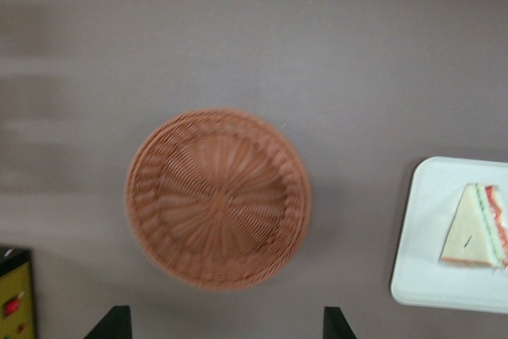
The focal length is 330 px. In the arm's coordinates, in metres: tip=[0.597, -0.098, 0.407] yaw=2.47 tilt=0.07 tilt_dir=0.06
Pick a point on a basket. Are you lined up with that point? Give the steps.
Basket: pixel (218, 197)
Spot straight below the gripper: (257, 188)
Gap right in the picture ≈ -0.066 m
Gap up in the picture ≈ -0.015 m
Picture right, in the arm's axes = (cos(yaw), sin(yaw)) = (cos(2.47), sin(2.47)) = (-0.783, 0.622)
Picture up, in the arm's axes = (-sin(yaw), cos(yaw)) = (-0.622, -0.783)
Move = gap right * picture right + gap up * picture up = -0.066 * (-0.783, 0.622) + (-0.015) * (-0.622, -0.783) = (0.061, -0.029) m
Target = tip + move = (0.597, -0.098) + (0.061, -0.029) = (0.658, -0.127) m
Length of the move = sqrt(0.061^2 + (-0.029)^2) = 0.068 m
Lined up (within 0.02 m)? 0.068 >= 0.02, so no
